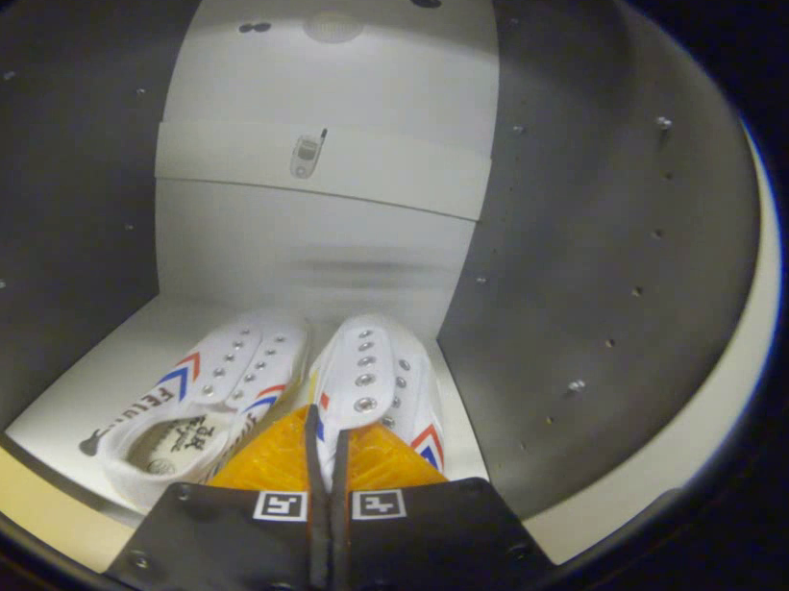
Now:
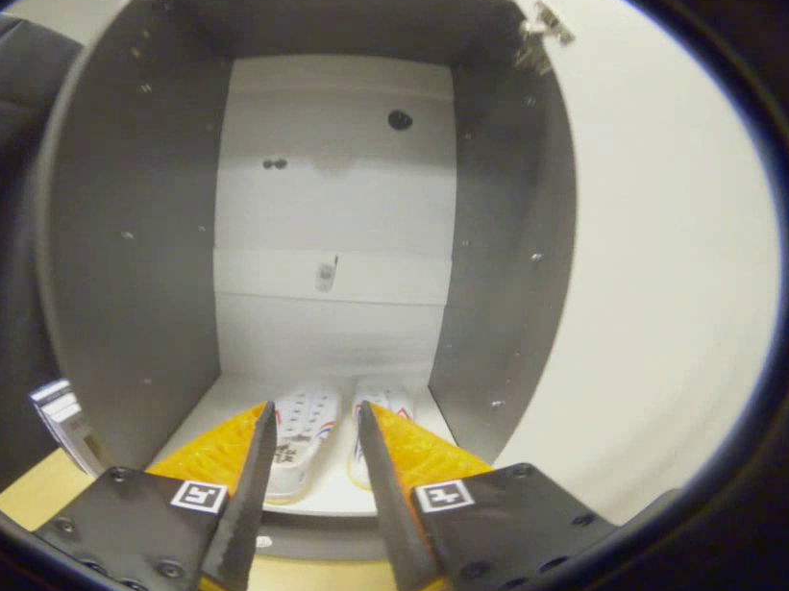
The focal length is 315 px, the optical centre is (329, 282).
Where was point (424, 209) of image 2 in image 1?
[453, 87]
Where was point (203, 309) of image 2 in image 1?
[135, 201]
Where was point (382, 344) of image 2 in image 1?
[379, 267]
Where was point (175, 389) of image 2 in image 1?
[72, 306]
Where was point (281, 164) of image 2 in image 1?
[262, 28]
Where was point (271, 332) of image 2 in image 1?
[225, 238]
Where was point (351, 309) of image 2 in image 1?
[338, 211]
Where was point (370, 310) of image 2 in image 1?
[366, 215]
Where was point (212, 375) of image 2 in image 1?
[144, 297]
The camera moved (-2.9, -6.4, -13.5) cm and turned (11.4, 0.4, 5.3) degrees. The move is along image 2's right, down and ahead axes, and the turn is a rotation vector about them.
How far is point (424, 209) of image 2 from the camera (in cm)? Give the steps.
In image 1: (453, 87)
Lens distortion: too large to triangulate
Depth ≈ 41.2 cm
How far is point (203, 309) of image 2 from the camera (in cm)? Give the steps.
In image 1: (135, 201)
Lens distortion: too large to triangulate
Depth ≈ 41.0 cm
